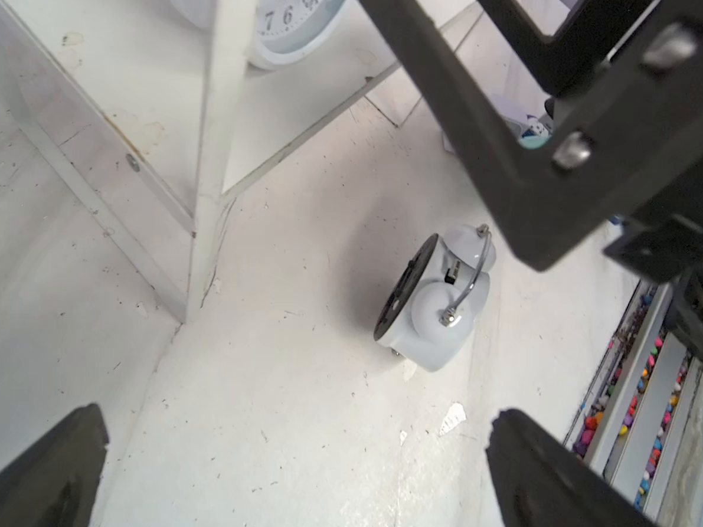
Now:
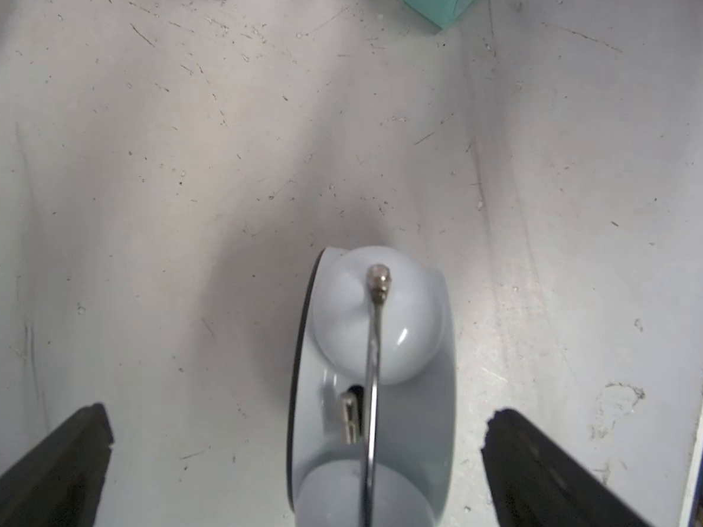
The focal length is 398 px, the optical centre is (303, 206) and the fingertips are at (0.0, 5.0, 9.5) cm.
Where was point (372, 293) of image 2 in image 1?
[483, 230]
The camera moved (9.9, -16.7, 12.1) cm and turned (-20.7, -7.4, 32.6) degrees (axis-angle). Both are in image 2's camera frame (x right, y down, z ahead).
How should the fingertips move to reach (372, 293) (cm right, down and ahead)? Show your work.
Match in image 1: (483, 230)
Lens distortion: small
Without the rotation = (483, 230) rotated by (20.7, 7.4, -32.6) degrees = (505, -52)
Shift in y = -52 - 293 = -345 px
Pixels from centre = -52 - 206 = -258 px
Depth = (focal length × move down - pixels from centre × move ahead) / shift = (398 × (-16.7) - (-258) × 12.1) / (-345) = (-6646.6 - (-3121.8)) / (-345) = -3524.8 / (-345) = 10.2 cm
Right of the camera = (x - centre x) × depth / focal length = (372 - 303) × 10.2 / 398 = 1.8 cm
Down from the camera = (y - centre y) × depth / focal length = (293 - 206) × 10.2 / 398 = 2.2 cm
From the fingertips = (right, down, depth) - fingertips = (1.8, 2.2, 10.2) - (0.0, 5.0, 9.5) = (1.8, -2.8, 0.7) cm
Would the fingertips close on that exact spot? no
